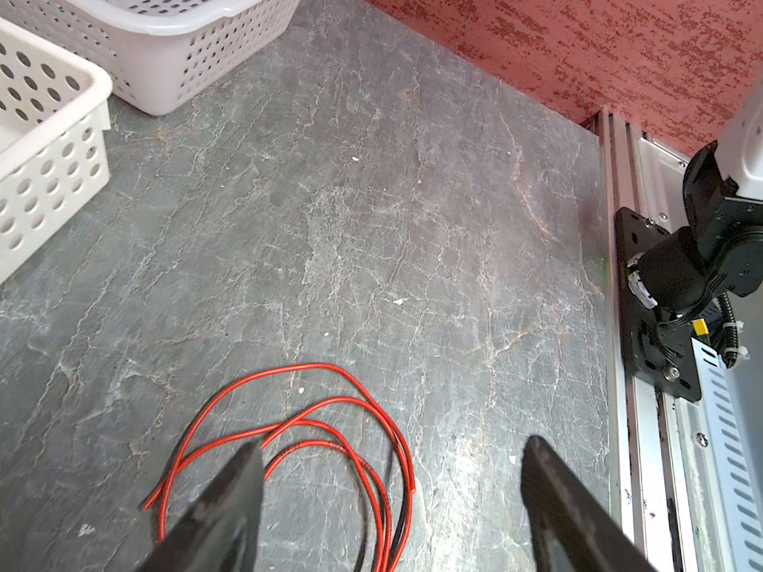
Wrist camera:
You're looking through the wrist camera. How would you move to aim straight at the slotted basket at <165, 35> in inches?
The move is 5.2 in left and 2.9 in up.
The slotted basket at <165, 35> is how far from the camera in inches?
Its depth is about 9.3 in.
